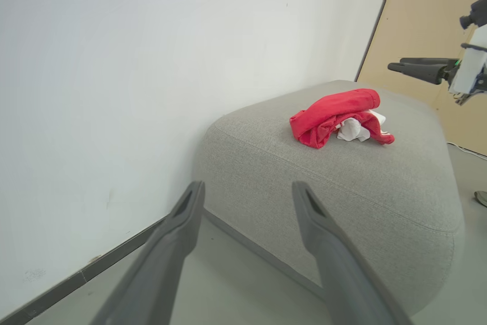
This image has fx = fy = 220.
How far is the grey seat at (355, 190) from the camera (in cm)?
41.3
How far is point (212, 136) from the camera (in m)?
0.500
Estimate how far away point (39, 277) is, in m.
0.390
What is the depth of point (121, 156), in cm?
42.6
